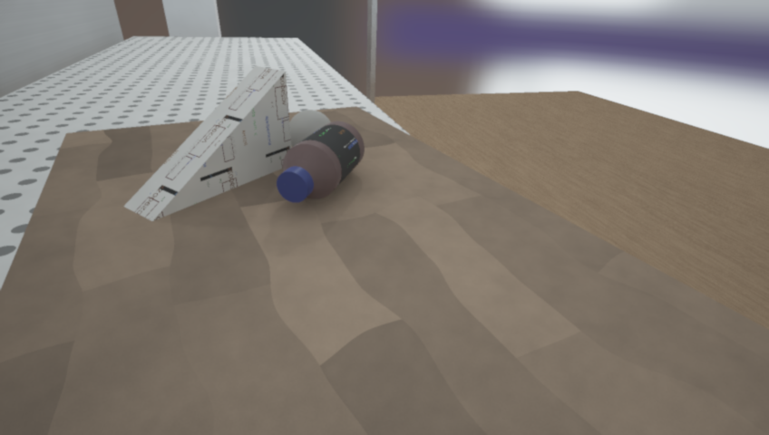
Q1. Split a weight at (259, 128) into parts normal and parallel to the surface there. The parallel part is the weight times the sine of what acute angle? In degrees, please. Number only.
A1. 90

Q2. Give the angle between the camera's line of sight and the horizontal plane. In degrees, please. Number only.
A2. 29

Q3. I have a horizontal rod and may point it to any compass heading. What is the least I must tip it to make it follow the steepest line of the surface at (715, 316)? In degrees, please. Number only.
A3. 0

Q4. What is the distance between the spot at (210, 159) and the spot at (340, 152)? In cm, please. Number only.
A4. 12.3

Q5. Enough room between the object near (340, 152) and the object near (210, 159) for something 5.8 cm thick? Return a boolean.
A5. false

